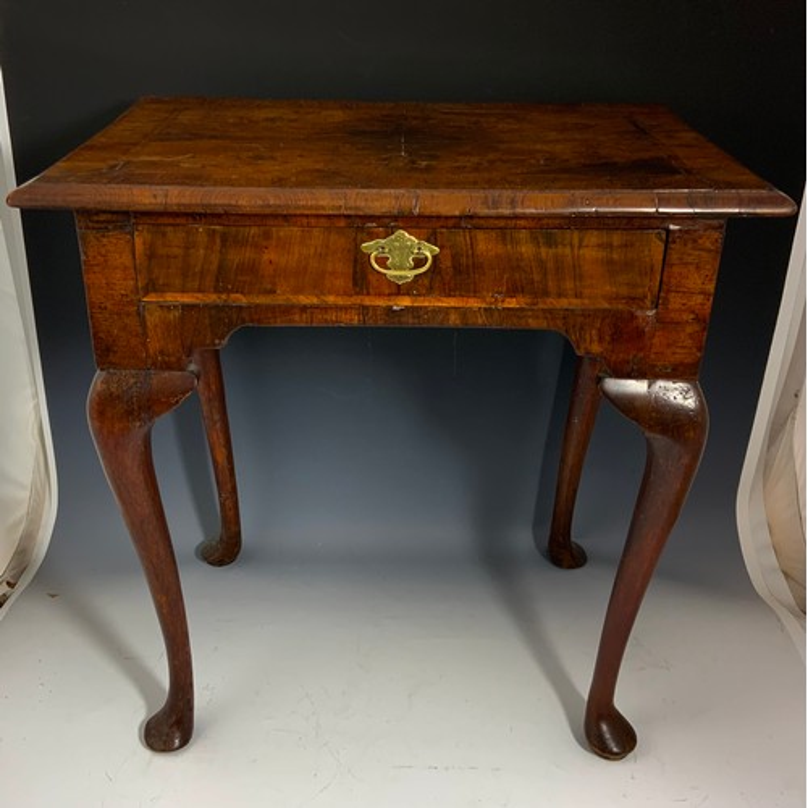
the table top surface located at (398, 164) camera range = 1.59m
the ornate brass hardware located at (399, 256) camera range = 1.53m
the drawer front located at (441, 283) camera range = 1.55m
